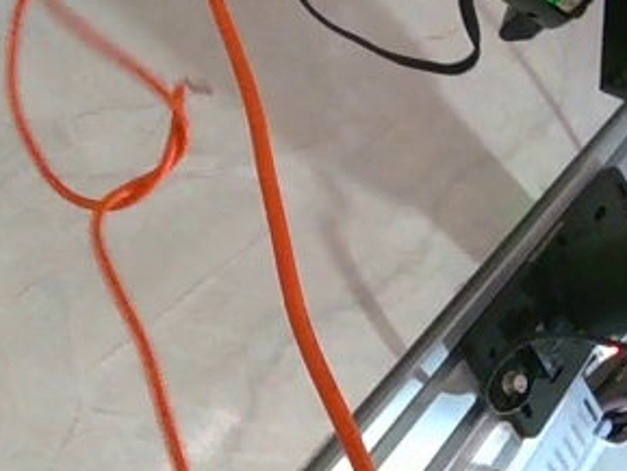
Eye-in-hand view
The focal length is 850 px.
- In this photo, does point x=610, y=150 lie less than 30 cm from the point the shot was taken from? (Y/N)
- N
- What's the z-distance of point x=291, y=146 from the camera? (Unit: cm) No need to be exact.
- approximately 40 cm
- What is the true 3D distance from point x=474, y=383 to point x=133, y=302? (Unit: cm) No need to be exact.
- approximately 20 cm
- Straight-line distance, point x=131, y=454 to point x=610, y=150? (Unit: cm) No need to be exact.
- approximately 39 cm
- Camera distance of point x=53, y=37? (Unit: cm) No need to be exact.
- approximately 34 cm
